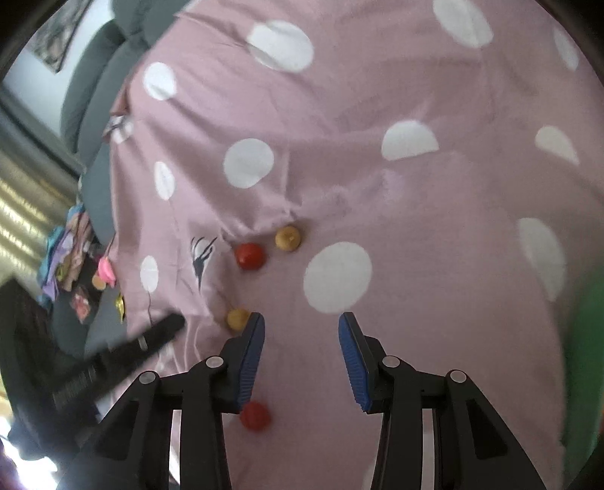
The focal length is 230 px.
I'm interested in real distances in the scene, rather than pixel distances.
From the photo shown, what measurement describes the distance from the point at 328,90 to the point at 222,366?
259 mm

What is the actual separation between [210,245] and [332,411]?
0.245m

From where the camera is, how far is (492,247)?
0.125m

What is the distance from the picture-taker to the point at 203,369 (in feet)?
0.229

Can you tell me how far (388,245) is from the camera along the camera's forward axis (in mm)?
197

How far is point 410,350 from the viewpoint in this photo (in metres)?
0.146

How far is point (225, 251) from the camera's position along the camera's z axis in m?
0.272

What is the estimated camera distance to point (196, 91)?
0.740 feet

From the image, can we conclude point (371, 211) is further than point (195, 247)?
No

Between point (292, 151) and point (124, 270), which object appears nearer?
point (292, 151)

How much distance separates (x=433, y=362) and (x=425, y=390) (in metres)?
0.090

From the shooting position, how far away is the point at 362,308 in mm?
185

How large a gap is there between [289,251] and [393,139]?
0.585ft

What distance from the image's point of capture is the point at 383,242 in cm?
20.2

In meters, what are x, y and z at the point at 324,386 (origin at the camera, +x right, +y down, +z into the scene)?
(0.020, 0.105, 0.167)

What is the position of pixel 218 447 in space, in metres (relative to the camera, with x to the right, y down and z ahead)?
(-0.021, 0.049, 0.042)

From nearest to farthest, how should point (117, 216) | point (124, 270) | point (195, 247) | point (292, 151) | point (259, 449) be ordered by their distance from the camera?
point (259, 449), point (292, 151), point (195, 247), point (117, 216), point (124, 270)

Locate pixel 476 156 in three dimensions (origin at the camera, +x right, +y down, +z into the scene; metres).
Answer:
(0.157, -0.090, 0.148)

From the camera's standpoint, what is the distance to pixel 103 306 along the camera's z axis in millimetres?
610

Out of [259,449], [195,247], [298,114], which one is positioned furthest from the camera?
[195,247]

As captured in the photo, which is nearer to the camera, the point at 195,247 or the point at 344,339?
the point at 344,339

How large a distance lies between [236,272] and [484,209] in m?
0.262

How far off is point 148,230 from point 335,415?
43.8 cm
